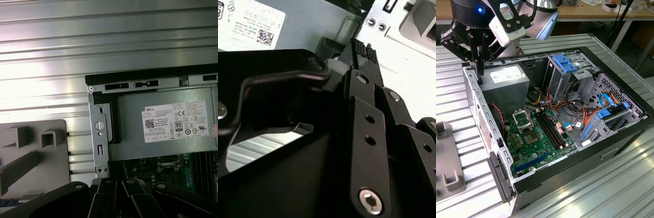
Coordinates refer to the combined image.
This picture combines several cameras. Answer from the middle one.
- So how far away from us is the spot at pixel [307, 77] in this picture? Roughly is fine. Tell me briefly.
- Maybe 0.11 m.
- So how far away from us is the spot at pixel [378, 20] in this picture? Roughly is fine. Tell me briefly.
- Maybe 0.18 m.
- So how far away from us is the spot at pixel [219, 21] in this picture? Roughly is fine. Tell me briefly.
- Maybe 0.20 m.
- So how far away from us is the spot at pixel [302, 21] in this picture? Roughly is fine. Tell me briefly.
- Maybe 0.20 m.
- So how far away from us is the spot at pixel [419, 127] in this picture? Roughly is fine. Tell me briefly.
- Maybe 0.13 m.
